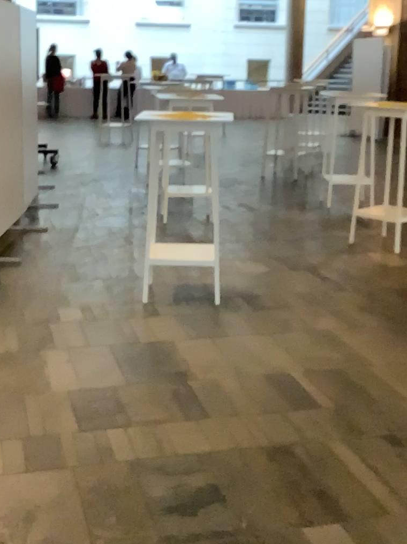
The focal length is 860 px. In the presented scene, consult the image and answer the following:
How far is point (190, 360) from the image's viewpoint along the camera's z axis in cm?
447

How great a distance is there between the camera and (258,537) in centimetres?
289

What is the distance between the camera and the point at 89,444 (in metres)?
3.52

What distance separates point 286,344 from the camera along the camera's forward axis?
4735mm

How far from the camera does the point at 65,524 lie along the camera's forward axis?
294 cm

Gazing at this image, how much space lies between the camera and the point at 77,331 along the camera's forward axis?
15.9 feet

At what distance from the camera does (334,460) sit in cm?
342

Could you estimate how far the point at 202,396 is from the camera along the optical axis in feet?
13.2

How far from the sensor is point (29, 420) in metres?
3.73
